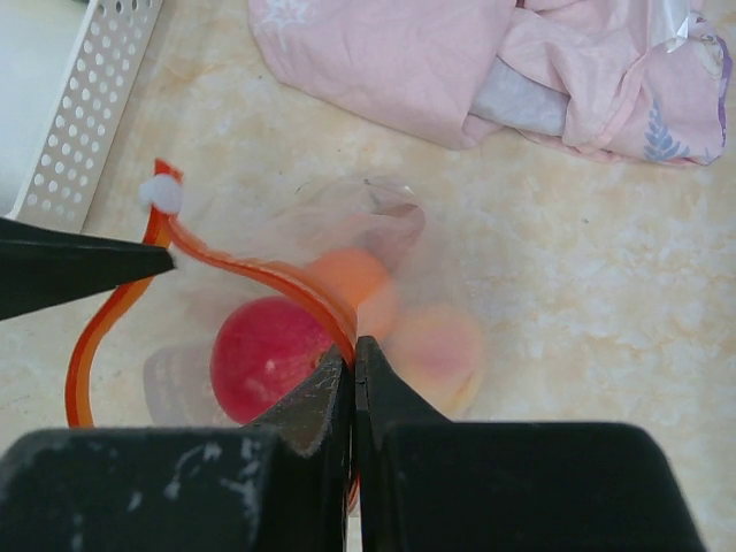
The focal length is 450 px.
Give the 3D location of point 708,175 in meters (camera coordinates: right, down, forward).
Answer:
(0.305, -0.093, 0.398)

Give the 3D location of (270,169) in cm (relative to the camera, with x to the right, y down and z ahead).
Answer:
(-8.4, -9.5, 39.0)

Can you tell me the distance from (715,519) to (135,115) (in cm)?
59.8

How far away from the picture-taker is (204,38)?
0.40m

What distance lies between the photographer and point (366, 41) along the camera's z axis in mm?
348

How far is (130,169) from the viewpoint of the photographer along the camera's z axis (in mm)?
388

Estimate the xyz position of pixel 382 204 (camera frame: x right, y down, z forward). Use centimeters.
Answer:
(1.2, -6.4, 38.1)

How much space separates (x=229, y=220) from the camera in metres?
0.39

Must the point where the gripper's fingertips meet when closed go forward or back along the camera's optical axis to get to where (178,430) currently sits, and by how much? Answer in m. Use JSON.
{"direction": "back", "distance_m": 0.115}

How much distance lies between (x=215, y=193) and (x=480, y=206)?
9.00 inches

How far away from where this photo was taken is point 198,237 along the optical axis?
38.1cm

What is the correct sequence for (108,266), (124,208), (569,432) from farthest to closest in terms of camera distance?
(124,208)
(108,266)
(569,432)

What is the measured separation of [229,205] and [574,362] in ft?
1.06

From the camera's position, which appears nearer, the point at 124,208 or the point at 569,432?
the point at 569,432

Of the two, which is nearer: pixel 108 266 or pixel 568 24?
pixel 108 266

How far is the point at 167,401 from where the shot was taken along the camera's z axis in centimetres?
36.3

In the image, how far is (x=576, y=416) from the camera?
373mm

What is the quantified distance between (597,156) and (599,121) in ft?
0.18

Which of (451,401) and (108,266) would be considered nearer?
(108,266)

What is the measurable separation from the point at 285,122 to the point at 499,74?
0.18m

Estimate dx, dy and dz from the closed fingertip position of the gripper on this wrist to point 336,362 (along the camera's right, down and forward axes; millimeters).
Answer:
(-4, 1, -36)

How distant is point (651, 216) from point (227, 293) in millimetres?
373

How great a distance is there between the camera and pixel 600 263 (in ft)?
1.27

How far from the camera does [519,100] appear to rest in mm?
359

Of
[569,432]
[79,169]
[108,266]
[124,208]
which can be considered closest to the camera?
[569,432]

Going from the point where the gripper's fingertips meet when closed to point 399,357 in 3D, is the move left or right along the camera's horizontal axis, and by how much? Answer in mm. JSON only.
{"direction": "right", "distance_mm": 29}

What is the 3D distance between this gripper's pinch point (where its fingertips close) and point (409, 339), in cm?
21.9
